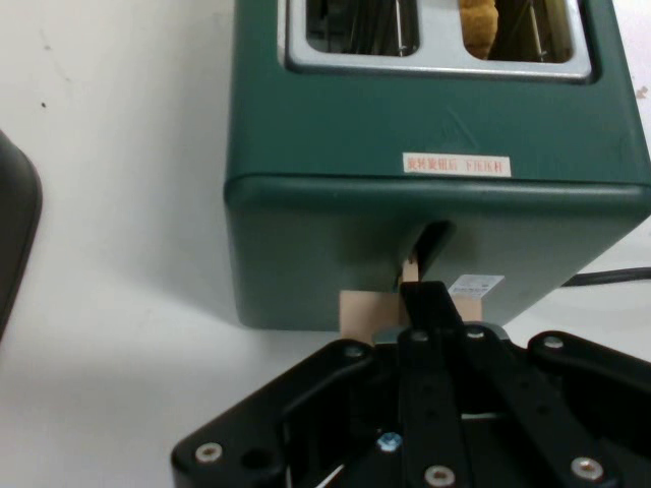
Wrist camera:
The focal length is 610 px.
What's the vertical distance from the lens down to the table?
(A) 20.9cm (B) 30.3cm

(B)

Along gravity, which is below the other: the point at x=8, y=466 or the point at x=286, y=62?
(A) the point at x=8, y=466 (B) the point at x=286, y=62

(A)

